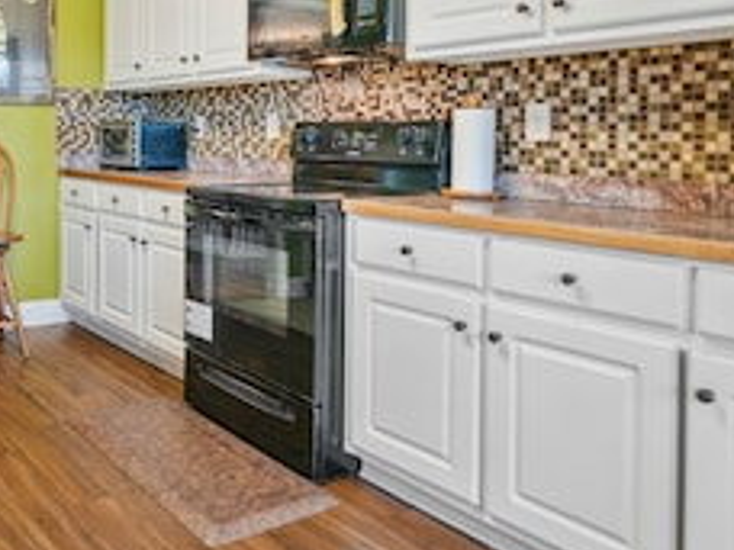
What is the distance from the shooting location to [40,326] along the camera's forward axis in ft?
12.5

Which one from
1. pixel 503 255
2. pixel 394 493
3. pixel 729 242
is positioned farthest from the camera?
pixel 394 493

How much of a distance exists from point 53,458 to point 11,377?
2.73 feet

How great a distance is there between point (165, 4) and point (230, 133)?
2.46ft

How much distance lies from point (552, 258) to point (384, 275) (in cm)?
52

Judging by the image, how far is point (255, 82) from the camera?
3517mm

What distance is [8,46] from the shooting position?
346 centimetres

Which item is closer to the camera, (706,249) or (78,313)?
(706,249)

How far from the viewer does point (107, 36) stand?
3793 millimetres

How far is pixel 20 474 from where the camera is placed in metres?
2.25

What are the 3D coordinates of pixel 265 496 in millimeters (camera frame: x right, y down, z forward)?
(-345, 634, 2361)

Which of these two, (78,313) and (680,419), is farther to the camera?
(78,313)

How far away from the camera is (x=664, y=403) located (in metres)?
1.86

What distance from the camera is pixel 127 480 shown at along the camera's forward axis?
232 cm

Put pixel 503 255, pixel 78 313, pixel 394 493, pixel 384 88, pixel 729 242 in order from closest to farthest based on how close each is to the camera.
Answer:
1. pixel 729 242
2. pixel 503 255
3. pixel 394 493
4. pixel 384 88
5. pixel 78 313

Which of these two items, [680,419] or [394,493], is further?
[394,493]

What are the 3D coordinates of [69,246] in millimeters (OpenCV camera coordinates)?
(-1632, -136, 3793)

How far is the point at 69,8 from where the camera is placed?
368 cm

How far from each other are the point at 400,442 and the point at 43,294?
2372 mm

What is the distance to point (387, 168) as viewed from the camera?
2773 millimetres

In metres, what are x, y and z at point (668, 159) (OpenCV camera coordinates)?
(0.76, -0.36, 2.34)

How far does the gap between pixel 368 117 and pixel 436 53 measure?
0.67 metres

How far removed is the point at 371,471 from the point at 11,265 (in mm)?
2287
